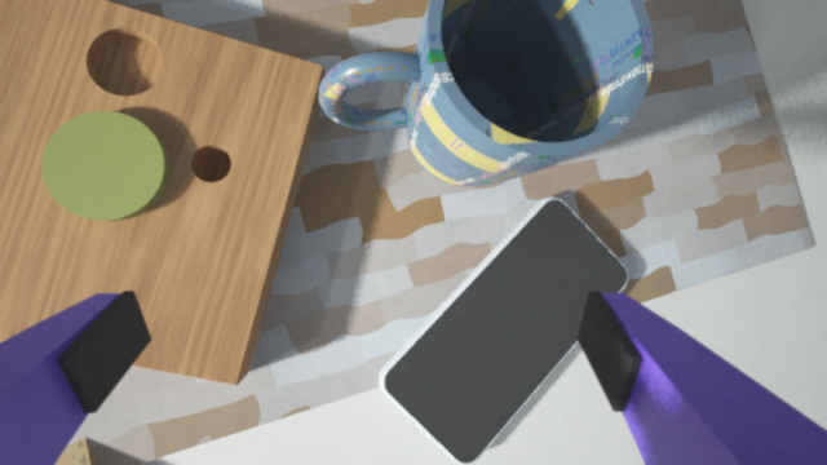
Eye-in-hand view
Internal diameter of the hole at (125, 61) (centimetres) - 3 centimeters
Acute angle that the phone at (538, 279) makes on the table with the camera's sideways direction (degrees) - 45 degrees
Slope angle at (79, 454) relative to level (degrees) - 24 degrees
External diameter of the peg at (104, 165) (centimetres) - 5 centimeters
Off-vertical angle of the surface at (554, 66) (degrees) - 4 degrees
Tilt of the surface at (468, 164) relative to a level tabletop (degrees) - 87 degrees
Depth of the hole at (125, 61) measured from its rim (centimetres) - 1 centimeter
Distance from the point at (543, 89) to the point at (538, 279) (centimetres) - 10 centimeters
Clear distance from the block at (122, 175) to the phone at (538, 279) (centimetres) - 6 centimeters
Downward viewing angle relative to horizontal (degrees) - 80 degrees
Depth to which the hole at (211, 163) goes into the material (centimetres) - 2 centimeters
